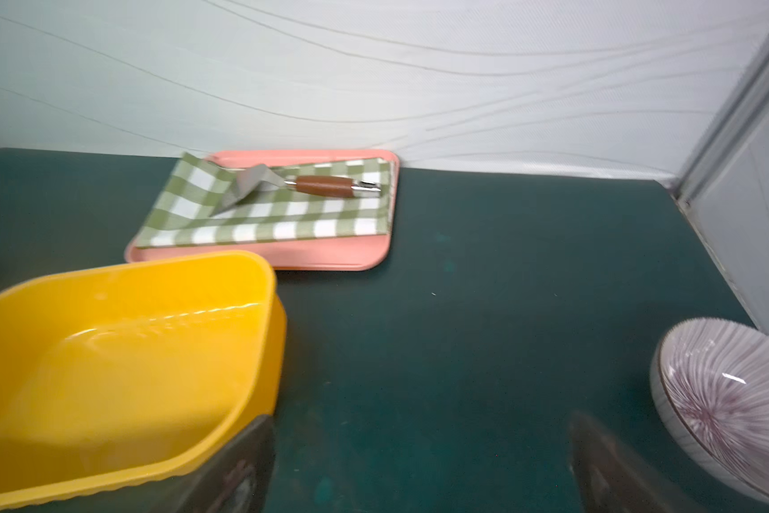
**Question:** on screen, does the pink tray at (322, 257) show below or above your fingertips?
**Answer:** above

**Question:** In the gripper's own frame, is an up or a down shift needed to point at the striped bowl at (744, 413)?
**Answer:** down

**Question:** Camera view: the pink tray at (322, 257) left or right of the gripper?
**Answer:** left

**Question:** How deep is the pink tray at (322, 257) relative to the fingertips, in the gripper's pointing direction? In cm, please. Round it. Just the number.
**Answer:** 26

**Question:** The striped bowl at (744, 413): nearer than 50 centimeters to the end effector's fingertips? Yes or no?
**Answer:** yes

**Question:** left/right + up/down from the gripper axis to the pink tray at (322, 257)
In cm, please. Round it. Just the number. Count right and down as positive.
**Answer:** -11, 7

